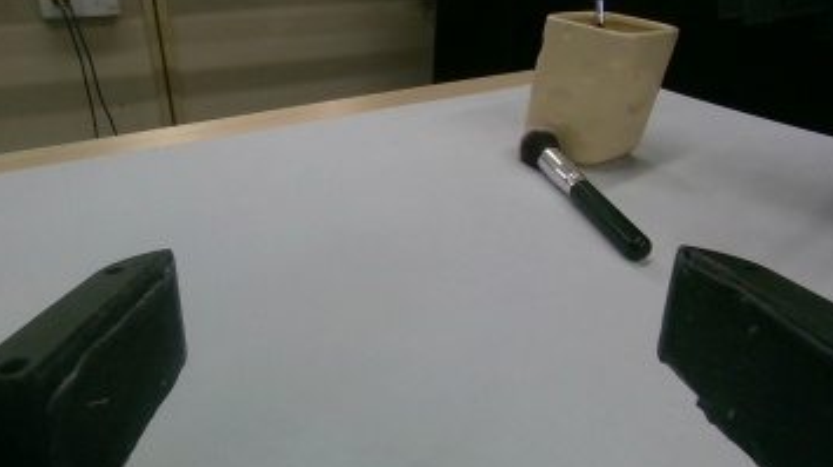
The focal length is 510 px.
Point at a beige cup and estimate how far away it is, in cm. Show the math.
Pixel: (599, 64)
Edge pixels: (533, 74), (652, 101)
Size in the image = √((652 − 533)² + (101 − 74)²) = 122 px
Real size ≈ 9.7 cm
Depth = focal length × real size ÷ size in the image = 510 × 9.7 ÷ 122 = 40.5 cm
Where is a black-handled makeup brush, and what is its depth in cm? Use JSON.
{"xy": [540, 156], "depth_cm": 41.1}
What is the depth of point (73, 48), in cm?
125.8
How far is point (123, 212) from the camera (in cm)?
33.5
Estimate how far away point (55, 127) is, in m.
1.315
